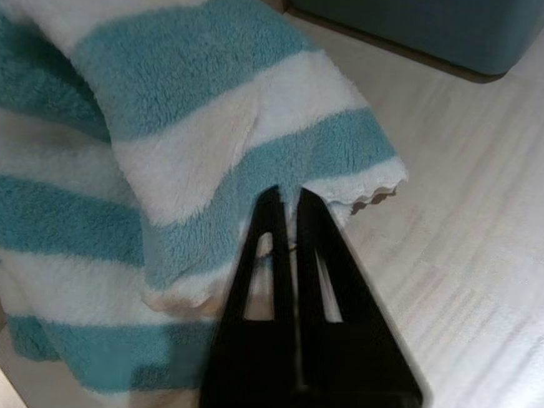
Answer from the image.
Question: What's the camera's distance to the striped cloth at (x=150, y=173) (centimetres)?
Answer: 11.8cm.

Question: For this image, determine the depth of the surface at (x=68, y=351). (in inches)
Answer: 6.2in.

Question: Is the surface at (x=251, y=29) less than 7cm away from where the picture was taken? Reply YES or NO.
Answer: NO.

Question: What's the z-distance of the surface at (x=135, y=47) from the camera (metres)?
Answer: 0.112m.

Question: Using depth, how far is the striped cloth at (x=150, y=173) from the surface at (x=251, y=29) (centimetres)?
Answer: 6.8cm.

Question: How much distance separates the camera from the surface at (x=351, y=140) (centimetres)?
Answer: 18.4cm.

